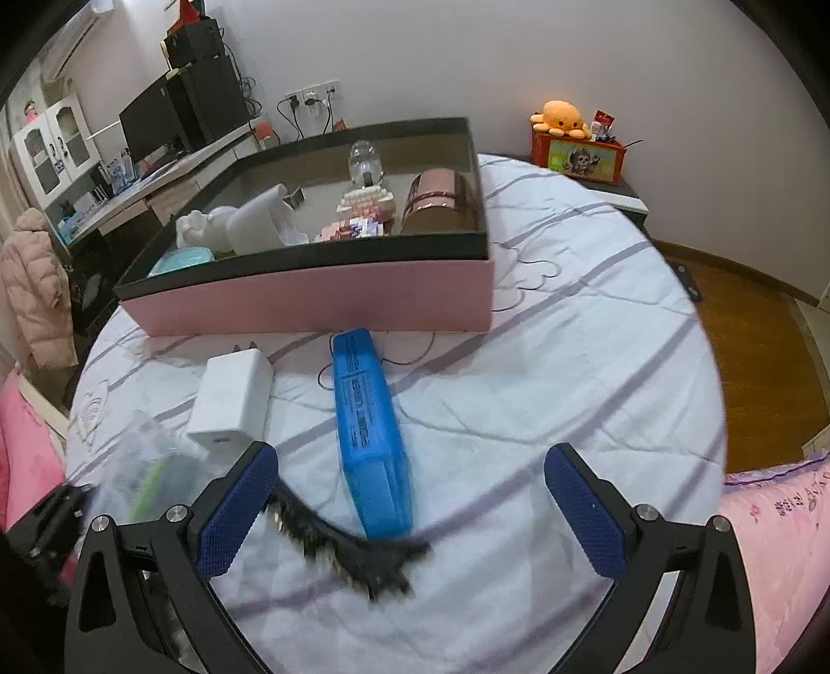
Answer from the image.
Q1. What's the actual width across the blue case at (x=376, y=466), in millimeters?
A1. Something like 25 millimeters.

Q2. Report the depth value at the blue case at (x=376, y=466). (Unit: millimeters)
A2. Looks like 115 millimeters.

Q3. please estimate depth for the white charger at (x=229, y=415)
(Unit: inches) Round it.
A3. Somewhere near 5 inches.

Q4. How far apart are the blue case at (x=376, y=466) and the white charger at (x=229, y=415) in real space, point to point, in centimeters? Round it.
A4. Straight line: 8 centimeters.

